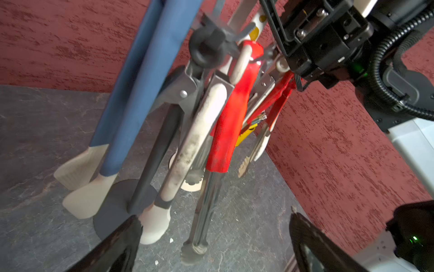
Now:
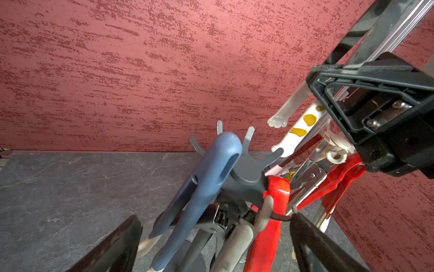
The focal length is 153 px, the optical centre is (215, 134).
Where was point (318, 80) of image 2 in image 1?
moved
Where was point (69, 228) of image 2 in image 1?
out of view
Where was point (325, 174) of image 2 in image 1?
[274, 83]
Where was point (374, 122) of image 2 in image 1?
moved
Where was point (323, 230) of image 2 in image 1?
[264, 147]
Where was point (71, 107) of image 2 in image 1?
out of view
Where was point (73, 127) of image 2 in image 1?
out of view
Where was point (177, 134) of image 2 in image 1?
[113, 69]
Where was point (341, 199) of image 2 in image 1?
[274, 139]
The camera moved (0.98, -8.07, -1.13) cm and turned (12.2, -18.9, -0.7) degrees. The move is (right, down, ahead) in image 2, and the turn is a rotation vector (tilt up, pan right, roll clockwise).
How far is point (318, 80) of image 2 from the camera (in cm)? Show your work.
Match in image 1: it moved, so can't triangulate
Depth by eye ≈ 13.2 cm
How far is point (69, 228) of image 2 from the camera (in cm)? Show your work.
Match in image 1: out of view, so can't triangulate
Depth by eye ≈ 37.3 cm
